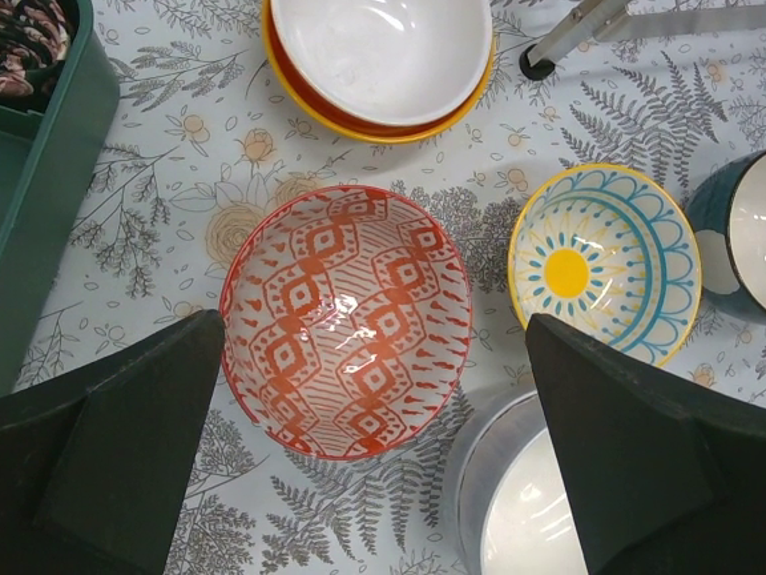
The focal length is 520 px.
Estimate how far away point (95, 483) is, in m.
0.084
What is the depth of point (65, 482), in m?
0.076
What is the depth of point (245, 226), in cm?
30.3
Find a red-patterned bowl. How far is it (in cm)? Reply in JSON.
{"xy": [346, 309], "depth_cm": 27.0}
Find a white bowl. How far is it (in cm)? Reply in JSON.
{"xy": [382, 16], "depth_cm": 30.1}
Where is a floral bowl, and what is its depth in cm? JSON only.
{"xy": [604, 258], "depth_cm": 33.5}
